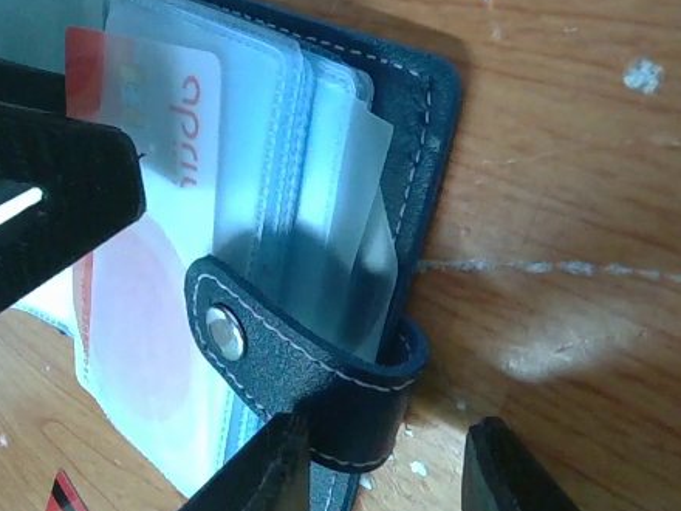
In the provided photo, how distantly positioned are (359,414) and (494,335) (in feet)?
0.076

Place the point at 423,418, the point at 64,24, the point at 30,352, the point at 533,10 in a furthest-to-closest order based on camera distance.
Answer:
the point at 30,352 > the point at 64,24 > the point at 423,418 > the point at 533,10

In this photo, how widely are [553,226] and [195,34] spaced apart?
65mm

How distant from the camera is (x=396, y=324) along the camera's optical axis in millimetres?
97

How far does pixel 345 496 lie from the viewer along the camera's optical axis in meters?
0.116

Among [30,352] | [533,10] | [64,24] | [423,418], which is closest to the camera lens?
[533,10]

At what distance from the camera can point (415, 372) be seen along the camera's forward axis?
8.9cm

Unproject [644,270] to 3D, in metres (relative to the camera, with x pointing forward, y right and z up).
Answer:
(0.074, 0.038, -0.002)

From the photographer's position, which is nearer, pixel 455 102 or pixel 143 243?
pixel 455 102

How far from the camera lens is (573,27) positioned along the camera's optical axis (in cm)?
7.2

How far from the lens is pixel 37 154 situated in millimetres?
91

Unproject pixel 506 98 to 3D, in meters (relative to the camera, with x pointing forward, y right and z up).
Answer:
(0.081, 0.023, 0.021)

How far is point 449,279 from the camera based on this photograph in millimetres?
94

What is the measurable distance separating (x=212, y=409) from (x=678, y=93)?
3.60 inches

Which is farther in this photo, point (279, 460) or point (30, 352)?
point (30, 352)

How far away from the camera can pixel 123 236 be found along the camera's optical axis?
0.122 metres

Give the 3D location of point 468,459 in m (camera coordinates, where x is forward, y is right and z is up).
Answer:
(0.092, 0.020, -0.031)

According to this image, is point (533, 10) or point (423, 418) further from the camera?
point (423, 418)

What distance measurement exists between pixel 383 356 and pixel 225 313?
2.6 cm

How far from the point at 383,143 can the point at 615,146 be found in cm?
3.3

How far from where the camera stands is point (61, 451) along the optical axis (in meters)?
0.219

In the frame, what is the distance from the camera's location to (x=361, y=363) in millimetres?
88
